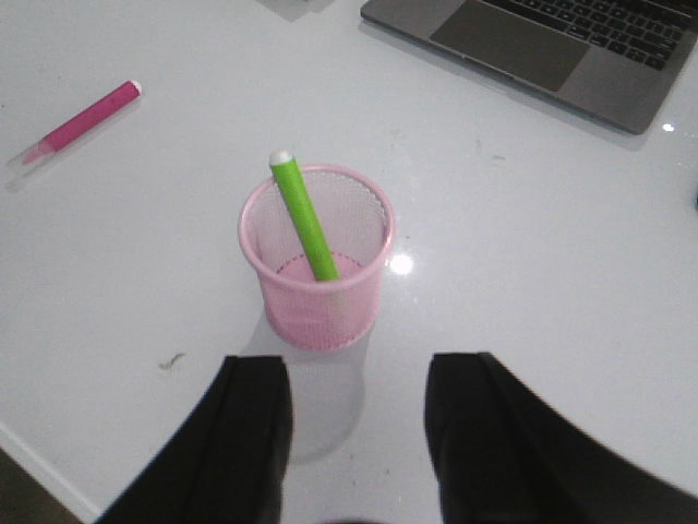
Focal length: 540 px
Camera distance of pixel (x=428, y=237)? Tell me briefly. The distance from the camera to pixel (x=428, y=237) is 418 mm.
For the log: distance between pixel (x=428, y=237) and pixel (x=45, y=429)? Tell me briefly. The distance separating pixel (x=428, y=237) and pixel (x=45, y=429) is roughly 290 mm.
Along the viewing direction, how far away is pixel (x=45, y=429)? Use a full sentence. Seen from the camera, pixel (x=45, y=429) lies at a depth of 337 mm.
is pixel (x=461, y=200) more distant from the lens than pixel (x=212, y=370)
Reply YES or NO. YES
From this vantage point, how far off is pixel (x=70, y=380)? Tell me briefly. Pixel (x=70, y=380) is at a depth of 354 mm.
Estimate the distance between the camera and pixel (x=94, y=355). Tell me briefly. The photo places pixel (x=94, y=355) at a depth of 363 mm.
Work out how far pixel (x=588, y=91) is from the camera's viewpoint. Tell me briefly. The z-distance from the camera to pixel (x=588, y=91) is 497 mm.
